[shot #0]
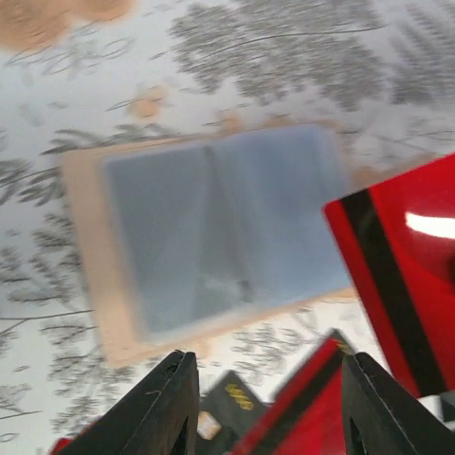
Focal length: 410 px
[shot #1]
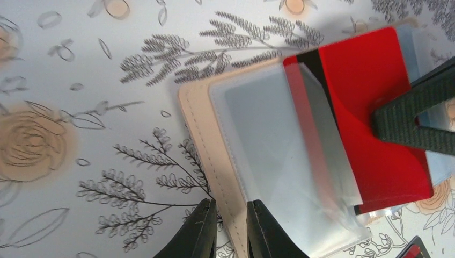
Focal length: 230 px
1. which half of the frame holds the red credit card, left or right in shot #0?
right
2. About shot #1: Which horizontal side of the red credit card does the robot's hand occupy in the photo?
left
